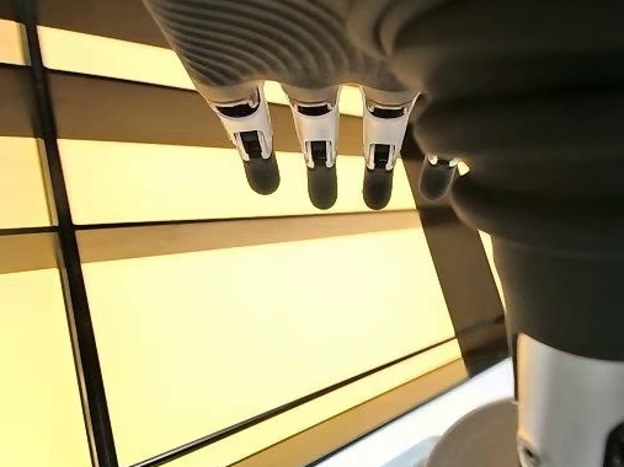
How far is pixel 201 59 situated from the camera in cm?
8.8

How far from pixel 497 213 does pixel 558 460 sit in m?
0.06

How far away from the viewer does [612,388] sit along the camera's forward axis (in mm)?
65

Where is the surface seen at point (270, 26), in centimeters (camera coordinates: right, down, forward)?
(-0.7, -3.7, 7.4)

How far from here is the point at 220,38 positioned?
0.08 meters

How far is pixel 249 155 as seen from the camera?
0.15 m

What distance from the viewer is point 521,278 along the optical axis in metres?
0.07

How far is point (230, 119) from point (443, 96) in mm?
82

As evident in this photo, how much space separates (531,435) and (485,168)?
6.1 cm

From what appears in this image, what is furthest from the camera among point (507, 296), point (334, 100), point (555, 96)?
point (334, 100)

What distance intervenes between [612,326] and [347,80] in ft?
0.23

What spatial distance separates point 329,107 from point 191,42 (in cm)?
6.2

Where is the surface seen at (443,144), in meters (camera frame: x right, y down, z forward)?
(0.022, -0.015, 0.064)

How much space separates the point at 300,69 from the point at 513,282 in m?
0.06

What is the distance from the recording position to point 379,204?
0.18 metres

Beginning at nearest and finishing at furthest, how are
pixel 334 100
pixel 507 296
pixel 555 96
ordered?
pixel 555 96
pixel 507 296
pixel 334 100

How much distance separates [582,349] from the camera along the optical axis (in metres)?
0.06

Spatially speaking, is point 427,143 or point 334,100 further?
point 334,100

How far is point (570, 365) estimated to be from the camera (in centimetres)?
6.7

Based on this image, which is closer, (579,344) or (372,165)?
(579,344)

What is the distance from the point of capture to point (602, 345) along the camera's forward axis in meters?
0.06

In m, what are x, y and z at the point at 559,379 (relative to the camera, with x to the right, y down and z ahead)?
(0.048, 0.028, 0.069)
